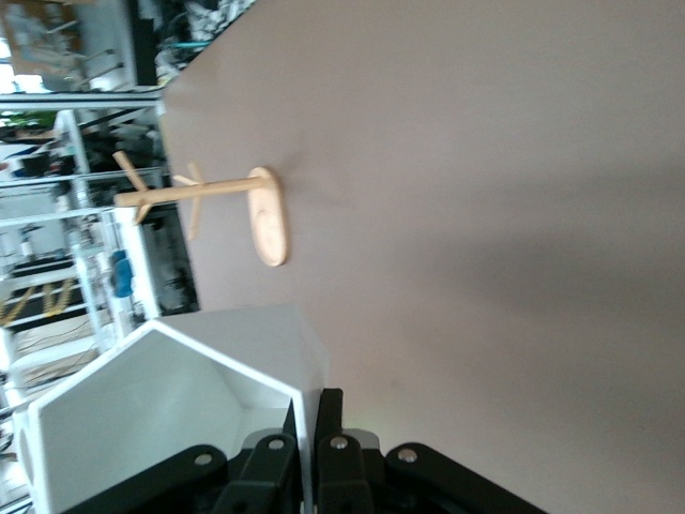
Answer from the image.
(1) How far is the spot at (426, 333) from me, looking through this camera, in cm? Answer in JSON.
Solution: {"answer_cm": 60.1}
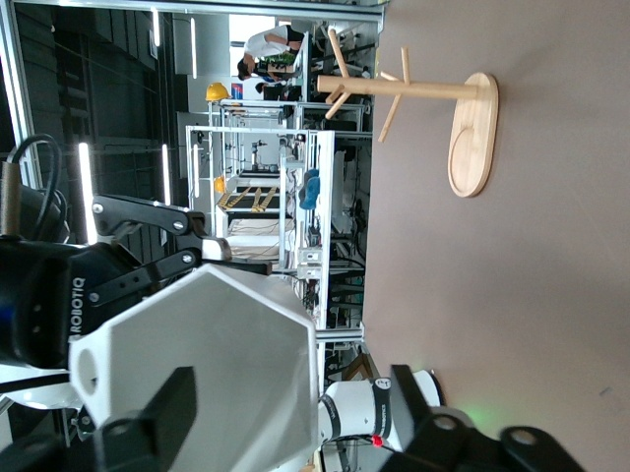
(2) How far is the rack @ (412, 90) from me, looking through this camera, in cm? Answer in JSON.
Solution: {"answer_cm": 65.9}
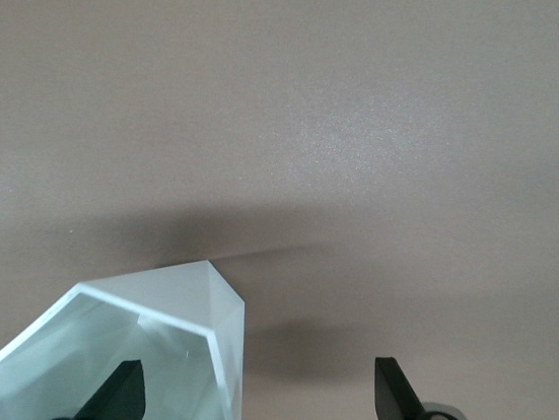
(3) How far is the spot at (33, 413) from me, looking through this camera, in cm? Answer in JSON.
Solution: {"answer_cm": 14.9}
